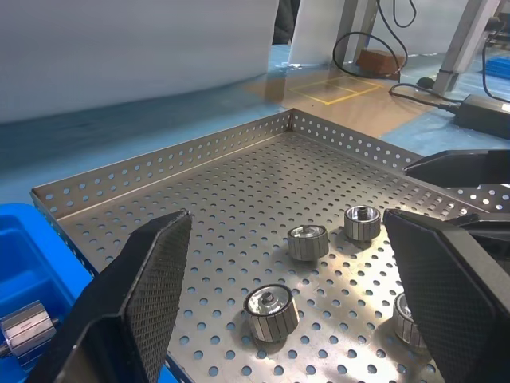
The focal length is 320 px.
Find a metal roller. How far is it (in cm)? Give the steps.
Pixel: (269, 305)
Edges: (263, 287), (280, 339)
Size in the image = sqrt((280 - 263)^2 + (339 - 287)^2) = 55 px
Actual size: about 3.7 cm
Distance = focal length * actual size / size in the image = 320 * 3.7 / 55 = 21.5 cm
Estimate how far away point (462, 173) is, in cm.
22.4
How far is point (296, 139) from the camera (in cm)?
51.2
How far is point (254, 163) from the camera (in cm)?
43.2
